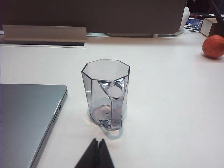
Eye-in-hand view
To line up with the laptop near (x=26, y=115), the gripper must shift left.
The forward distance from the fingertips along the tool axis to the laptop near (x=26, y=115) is 14.6 centimetres.
